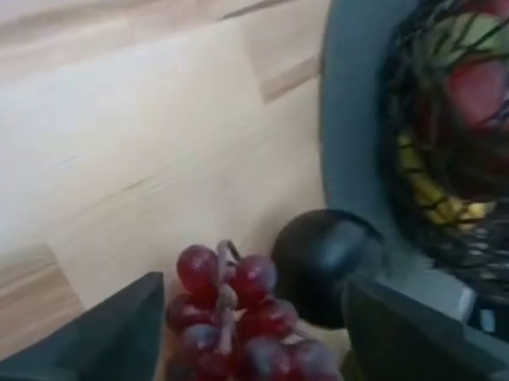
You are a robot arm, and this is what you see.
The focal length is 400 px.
[request] My camera shows the purple grapes seen at (x=238, y=343); should I move up or down in this frame to point straight at it?
[reply] down
[request] Would the purple grapes seen at (x=238, y=343) remain out ahead of the end effector after it moves 4 cm forward?
[reply] no
[request] Sideways adjustment for the purple grapes seen at (x=238, y=343)?
[reply] 0.3 cm to the left
